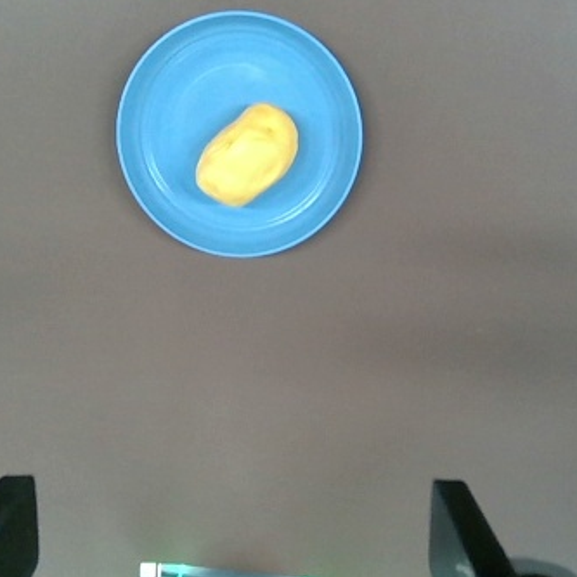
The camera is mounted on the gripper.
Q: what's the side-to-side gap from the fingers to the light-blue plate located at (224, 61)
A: 0.035 m to the left.
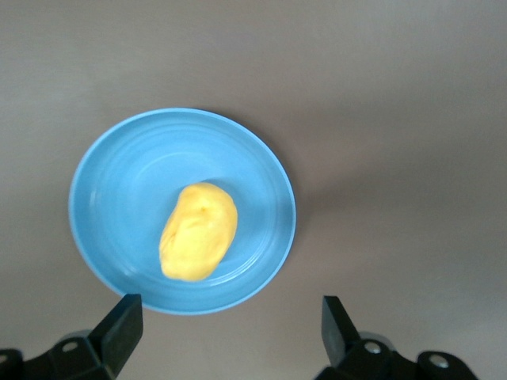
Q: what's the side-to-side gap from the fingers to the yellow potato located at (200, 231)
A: 0.033 m to the left.
